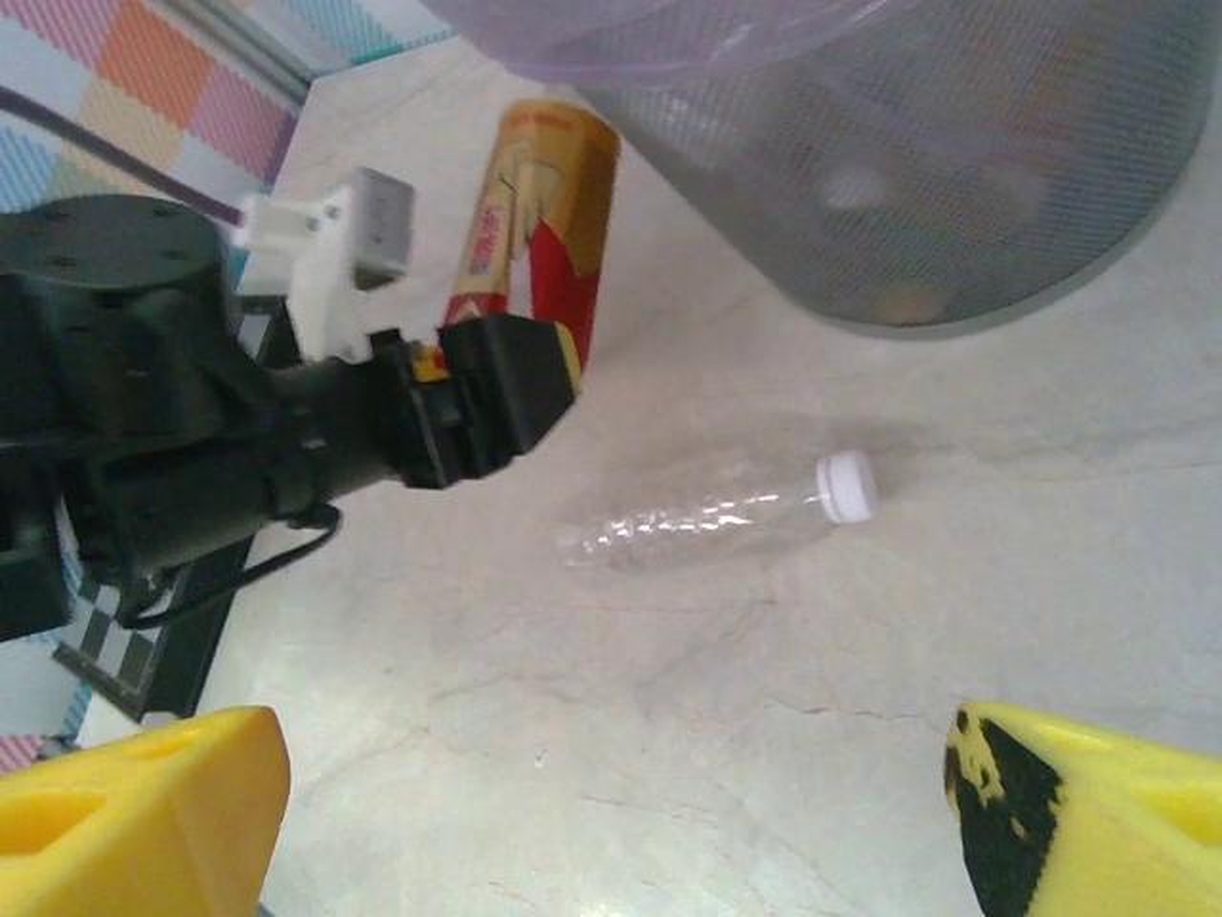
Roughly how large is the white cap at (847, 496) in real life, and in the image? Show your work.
Physical size ≈ 3.1 cm
Endpoints: (843, 451), (850, 522)
Size in the image = √((850 − 843)² + (522 − 451)²) = 71 px
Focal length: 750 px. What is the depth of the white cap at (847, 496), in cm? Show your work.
Depth = focal length × physical size ÷ size in the image = 750 × 3.1 ÷ 71 = 32.7 cm
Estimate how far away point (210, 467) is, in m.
0.248
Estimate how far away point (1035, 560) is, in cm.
31.2
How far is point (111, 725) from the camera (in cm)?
66.1
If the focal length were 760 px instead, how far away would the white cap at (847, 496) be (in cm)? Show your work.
Depth = focal length × physical size ÷ size in the image = 760 × 3.1 ÷ 71 = 33.2 cm
